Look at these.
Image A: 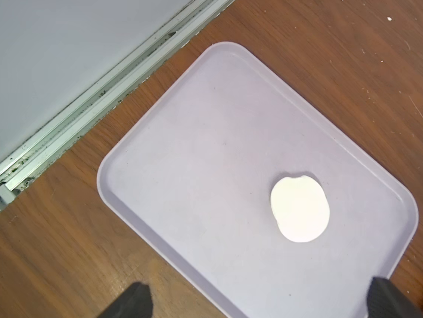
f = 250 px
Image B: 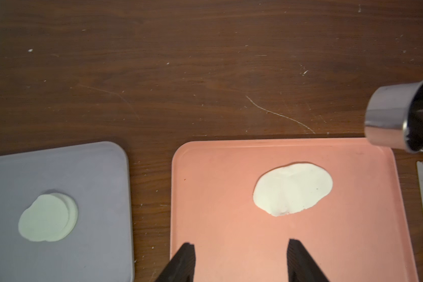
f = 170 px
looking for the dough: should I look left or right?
Right.
